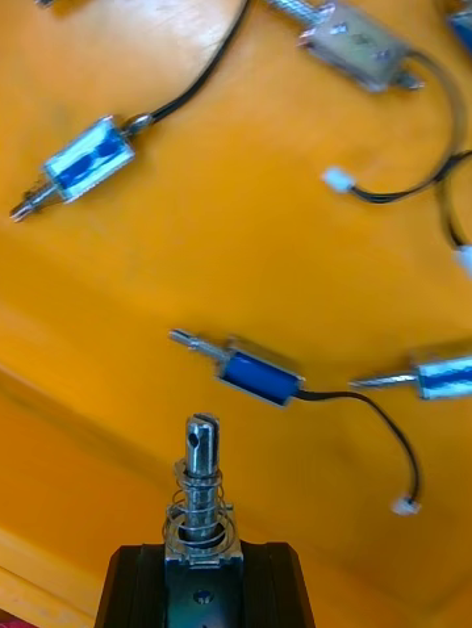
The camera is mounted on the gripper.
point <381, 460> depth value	9 inches
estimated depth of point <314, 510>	9 inches
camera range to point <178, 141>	7 inches
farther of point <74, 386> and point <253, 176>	Point <74, 386>
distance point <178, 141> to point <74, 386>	4 inches
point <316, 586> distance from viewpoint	9 inches
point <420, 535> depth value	9 inches
